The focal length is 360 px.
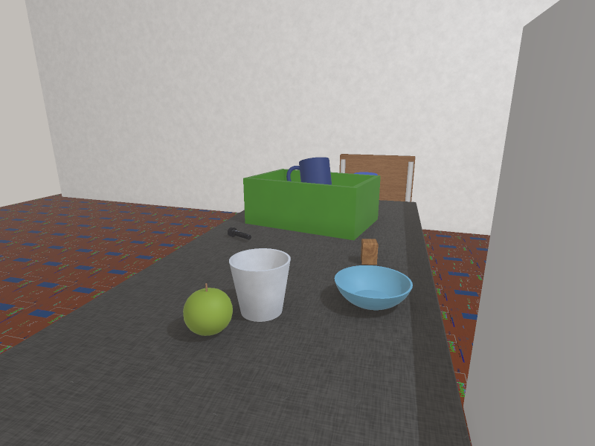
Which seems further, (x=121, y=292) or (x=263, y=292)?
(x=121, y=292)

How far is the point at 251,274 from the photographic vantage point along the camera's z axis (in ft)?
1.481

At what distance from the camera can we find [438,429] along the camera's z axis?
31.6 cm

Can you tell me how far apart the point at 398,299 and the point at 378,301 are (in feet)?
0.095

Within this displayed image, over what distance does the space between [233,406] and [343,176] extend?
73.1cm

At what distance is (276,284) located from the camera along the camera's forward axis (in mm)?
467

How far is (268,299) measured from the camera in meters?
0.470

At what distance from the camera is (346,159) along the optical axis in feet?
6.823

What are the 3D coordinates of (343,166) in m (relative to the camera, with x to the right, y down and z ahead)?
(0.272, -0.328, 2.085)

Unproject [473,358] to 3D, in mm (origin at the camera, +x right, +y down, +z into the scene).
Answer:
(619, 477, 1254)

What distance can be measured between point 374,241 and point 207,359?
1.241 ft

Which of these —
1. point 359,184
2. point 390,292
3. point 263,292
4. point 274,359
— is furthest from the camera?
point 359,184

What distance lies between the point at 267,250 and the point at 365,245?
217 millimetres

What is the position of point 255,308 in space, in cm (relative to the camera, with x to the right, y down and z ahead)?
(-5.6, 11.3, 47.4)

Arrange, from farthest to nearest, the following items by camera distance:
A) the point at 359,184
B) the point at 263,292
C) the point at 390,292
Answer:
1. the point at 359,184
2. the point at 390,292
3. the point at 263,292

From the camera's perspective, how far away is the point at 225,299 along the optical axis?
447 millimetres

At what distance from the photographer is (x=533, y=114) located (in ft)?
2.839

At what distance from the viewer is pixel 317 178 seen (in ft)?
2.877

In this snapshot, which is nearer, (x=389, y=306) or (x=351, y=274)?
(x=389, y=306)

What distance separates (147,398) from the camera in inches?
13.83

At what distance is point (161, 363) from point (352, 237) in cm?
50.7

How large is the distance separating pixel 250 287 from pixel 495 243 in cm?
92.1

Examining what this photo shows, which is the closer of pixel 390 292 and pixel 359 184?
pixel 390 292
